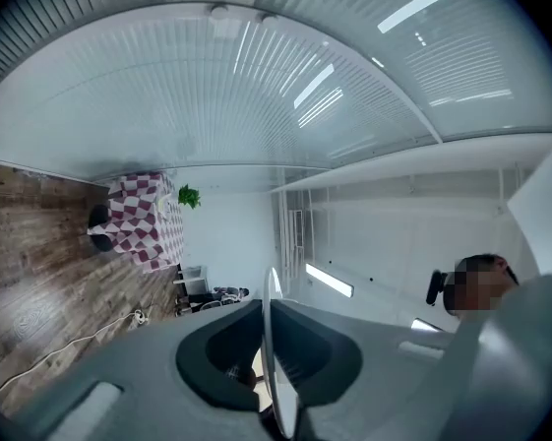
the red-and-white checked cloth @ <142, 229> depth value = 73 centimetres
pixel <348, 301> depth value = 273 centimetres
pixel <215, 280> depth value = 351 centimetres
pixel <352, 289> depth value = 201 centimetres
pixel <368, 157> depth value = 119 centimetres
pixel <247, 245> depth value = 382 centimetres
